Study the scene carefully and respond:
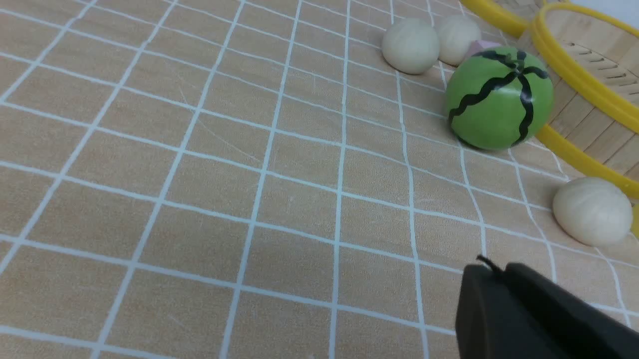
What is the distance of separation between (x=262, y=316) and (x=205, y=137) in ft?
0.383

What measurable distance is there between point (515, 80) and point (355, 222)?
15.2 centimetres

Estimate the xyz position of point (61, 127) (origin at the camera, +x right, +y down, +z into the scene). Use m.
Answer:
(-0.139, -0.031, 0.241)

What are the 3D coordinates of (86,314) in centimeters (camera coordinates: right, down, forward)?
(-9.5, 5.3, 18.3)

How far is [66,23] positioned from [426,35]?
27.4 cm

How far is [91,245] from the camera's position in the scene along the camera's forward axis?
0.203m

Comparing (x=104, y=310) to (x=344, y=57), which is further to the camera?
(x=344, y=57)

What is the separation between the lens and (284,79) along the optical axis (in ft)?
1.102

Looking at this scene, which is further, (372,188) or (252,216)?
(372,188)

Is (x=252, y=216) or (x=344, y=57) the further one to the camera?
(x=344, y=57)

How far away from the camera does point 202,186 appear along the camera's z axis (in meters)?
0.245

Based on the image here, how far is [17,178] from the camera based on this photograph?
0.700 feet

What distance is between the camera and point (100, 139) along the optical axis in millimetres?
244

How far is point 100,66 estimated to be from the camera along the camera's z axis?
0.281m

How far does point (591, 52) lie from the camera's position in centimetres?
50.6

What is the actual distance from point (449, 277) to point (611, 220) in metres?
0.132

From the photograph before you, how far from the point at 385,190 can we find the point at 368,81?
122mm

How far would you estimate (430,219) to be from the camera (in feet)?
0.935

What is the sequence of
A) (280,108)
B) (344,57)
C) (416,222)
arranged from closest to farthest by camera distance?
(416,222) → (280,108) → (344,57)

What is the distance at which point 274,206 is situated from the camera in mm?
252

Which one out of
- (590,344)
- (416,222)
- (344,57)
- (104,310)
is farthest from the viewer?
(344,57)

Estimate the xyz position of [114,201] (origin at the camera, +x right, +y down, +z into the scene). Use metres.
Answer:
(-0.102, 0.008, 0.222)

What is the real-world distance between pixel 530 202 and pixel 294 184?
18.1 cm
